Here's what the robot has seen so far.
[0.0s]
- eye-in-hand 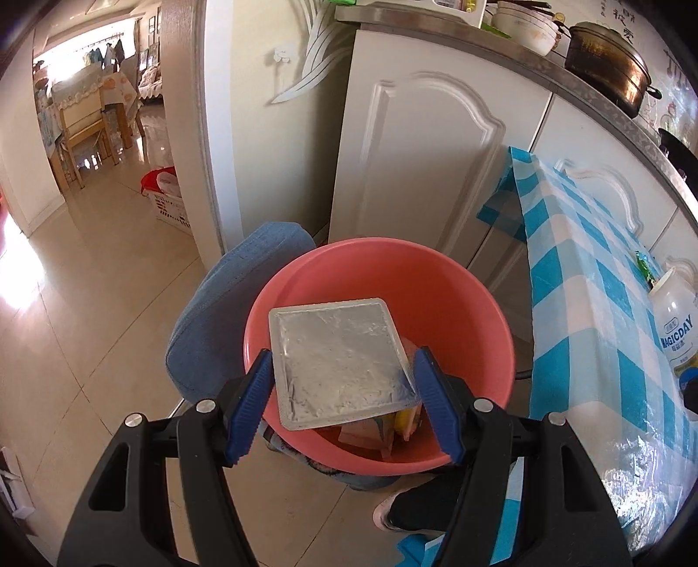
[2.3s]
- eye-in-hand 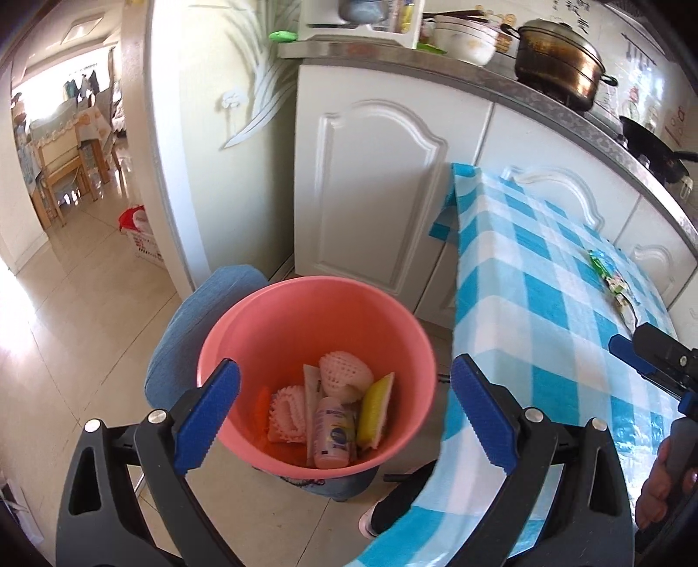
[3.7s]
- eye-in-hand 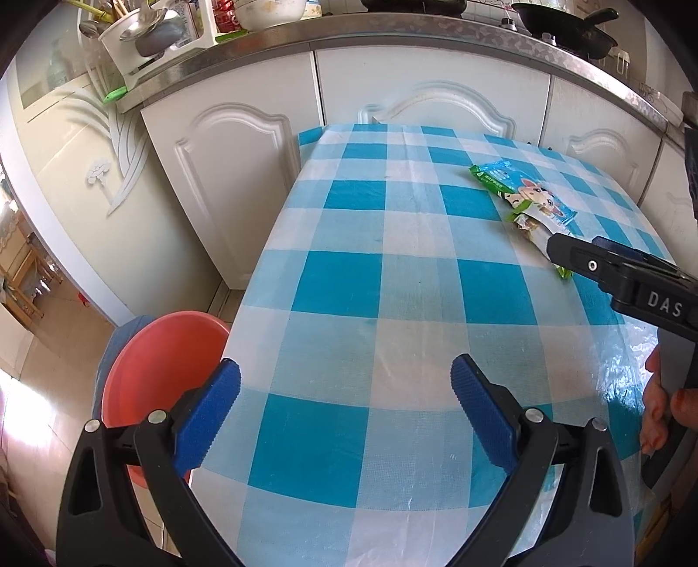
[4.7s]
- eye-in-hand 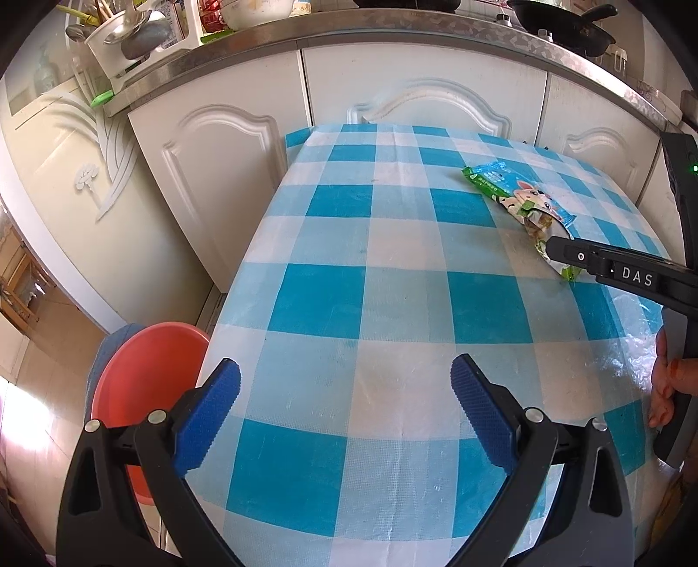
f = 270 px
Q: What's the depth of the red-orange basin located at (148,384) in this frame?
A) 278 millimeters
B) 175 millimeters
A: A)
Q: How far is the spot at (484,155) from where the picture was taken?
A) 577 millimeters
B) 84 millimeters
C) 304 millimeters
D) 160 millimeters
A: C)
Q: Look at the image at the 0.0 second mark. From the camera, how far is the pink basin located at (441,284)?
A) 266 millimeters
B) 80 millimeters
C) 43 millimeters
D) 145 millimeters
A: A)
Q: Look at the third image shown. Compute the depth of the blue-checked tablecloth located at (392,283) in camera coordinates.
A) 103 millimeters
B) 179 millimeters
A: B)
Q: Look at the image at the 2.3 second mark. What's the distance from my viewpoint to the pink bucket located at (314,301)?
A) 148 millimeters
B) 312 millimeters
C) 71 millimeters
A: B)
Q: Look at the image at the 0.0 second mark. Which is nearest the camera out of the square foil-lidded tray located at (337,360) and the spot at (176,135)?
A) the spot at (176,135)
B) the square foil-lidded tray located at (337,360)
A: B)
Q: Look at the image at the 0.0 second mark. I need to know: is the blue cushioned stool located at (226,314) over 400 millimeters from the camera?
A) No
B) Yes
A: A)
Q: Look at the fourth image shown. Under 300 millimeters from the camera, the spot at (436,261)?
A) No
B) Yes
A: B)
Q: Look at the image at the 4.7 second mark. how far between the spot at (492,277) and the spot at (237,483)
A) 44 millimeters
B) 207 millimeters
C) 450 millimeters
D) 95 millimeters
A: B)
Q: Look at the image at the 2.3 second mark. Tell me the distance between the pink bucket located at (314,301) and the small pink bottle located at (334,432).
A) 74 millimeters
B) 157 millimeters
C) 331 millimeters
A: B)
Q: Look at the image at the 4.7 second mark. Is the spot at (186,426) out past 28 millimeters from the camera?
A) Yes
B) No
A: A)
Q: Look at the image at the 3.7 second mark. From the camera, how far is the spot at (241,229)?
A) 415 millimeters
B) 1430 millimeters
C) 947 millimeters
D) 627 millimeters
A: D)
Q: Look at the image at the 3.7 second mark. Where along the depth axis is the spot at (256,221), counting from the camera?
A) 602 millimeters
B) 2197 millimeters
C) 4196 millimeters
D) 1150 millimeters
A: A)
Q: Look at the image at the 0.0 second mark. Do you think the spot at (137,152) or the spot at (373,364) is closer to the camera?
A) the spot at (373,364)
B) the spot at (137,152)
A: A)
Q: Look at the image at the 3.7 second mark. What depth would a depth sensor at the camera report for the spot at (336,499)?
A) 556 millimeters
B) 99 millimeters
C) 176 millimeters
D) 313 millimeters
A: B)
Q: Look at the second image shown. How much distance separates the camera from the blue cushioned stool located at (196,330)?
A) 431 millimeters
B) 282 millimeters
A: B)
